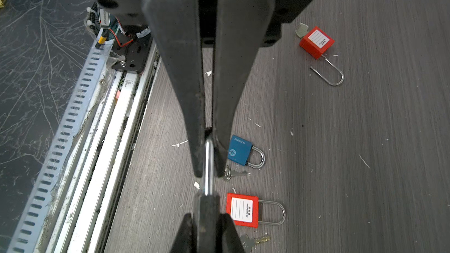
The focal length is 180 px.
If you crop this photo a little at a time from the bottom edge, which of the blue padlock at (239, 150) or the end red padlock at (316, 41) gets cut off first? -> The blue padlock
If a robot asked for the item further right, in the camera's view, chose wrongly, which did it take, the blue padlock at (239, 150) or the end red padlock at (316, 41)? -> The blue padlock
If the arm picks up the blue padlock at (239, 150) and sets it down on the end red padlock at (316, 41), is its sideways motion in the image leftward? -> No
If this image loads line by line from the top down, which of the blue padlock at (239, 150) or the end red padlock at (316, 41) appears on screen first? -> The end red padlock
